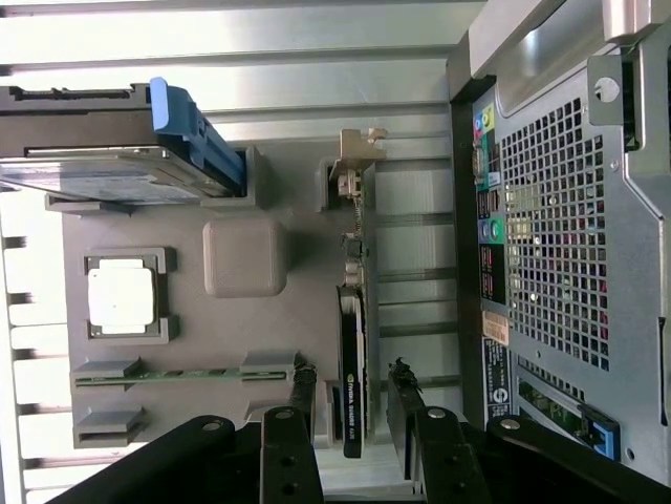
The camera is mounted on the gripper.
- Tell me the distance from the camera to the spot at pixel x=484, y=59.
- 8.8 in
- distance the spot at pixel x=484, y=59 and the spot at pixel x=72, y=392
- 12.6 in
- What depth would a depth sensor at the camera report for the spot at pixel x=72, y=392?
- 10.4 in
